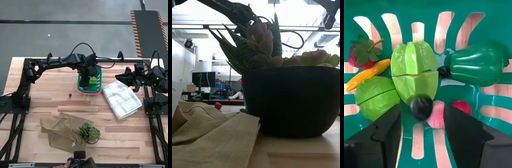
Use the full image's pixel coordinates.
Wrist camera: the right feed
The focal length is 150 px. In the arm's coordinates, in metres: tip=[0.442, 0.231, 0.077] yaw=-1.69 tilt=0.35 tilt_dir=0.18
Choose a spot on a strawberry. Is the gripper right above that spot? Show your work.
Strawberry: pixel (362, 53)
Where the gripper would land: (426, 108)
Offset right in the picture ~ -0.071 m
Offset up in the picture ~ 0.055 m
Picture right, in the arm's axes = (cos(yaw), sin(yaw)) = (cos(-1.69), sin(-1.69)) = (-0.119, -0.993)
Picture up, in the arm's axes = (-sin(yaw), cos(yaw)) = (0.993, -0.119)
Move = offset right * picture right + offset up * picture up = -0.071 * (-0.119, -0.993) + 0.055 * (0.993, -0.119) = (0.063, 0.064) m
Target = tip + move = (0.442, 0.231) + (0.063, 0.064) = (0.505, 0.295) m
Length of the move = sqrt(0.063**2 + 0.064**2) = 0.090 m
Lined up (within 0.02 m)? 0.090 >= 0.02, so no
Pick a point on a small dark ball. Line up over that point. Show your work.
Small dark ball: pixel (420, 107)
Where the gripper would land: (426, 108)
Offset right in the picture ~ -0.004 m
Offset up in the picture ~ 0.002 m
Picture right, in the arm's axes = (cos(yaw), sin(yaw)) = (cos(-1.69), sin(-1.69)) = (-0.119, -0.993)
Picture up, in the arm's axes = (-sin(yaw), cos(yaw)) = (0.993, -0.119)
Move = offset right * picture right + offset up * picture up = -0.004 * (-0.119, -0.993) + 0.002 * (0.993, -0.119) = (0.002, 0.004) m
Target = tip + move = (0.442, 0.231) + (0.002, 0.004) = (0.444, 0.235) m
Length of the move = sqrt(0.002**2 + 0.004**2) = 0.004 m
Lined up before moving (within 0.02 m)? 0.004 < 0.02, so yes
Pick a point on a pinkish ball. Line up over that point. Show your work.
Pinkish ball: pixel (437, 116)
Where the gripper would land: (426, 108)
Offset right in the picture ~ 0.011 m
Offset up in the picture ~ -0.010 m
Picture right, in the arm's axes = (cos(yaw), sin(yaw)) = (cos(-1.69), sin(-1.69)) = (-0.119, -0.993)
Picture up, in the arm's axes = (-sin(yaw), cos(yaw)) = (0.993, -0.119)
Move = offset right * picture right + offset up * picture up = 0.011 * (-0.119, -0.993) + (-0.010) * (0.993, -0.119) = (-0.011, -0.010) m
Target = tip + move = (0.442, 0.231) + (-0.011, -0.010) = (0.431, 0.221) m
Length of the move = sqrt((-0.011)**2 + (-0.010)**2) = 0.015 m
Lined up before moving (within 0.02 m)? 0.015 < 0.02, so yes
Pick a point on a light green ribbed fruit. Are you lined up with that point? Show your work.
Light green ribbed fruit: pixel (415, 70)
Where the gripper would land: (426, 108)
Offset right in the picture ~ -0.009 m
Offset up in the picture ~ 0.032 m
Picture right, in the arm's axes = (cos(yaw), sin(yaw)) = (cos(-1.69), sin(-1.69)) = (-0.119, -0.993)
Picture up, in the arm's axes = (-sin(yaw), cos(yaw)) = (0.993, -0.119)
Move = offset right * picture right + offset up * picture up = -0.009 * (-0.119, -0.993) + 0.032 * (0.993, -0.119) = (0.033, 0.005) m
Target = tip + move = (0.442, 0.231) + (0.033, 0.005) = (0.475, 0.236) m
Length of the move = sqrt(0.033**2 + 0.005**2) = 0.033 m
Lined up (within 0.02 m)? 0.033 >= 0.02, so no
